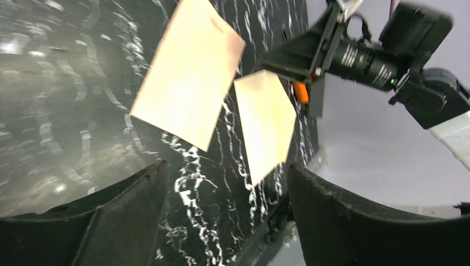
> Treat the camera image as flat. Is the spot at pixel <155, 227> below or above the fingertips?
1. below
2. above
1
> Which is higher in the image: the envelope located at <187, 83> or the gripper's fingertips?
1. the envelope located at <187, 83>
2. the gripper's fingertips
1
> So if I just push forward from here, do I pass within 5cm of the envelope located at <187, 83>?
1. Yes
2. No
2
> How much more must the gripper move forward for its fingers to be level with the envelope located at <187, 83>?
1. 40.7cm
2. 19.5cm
2
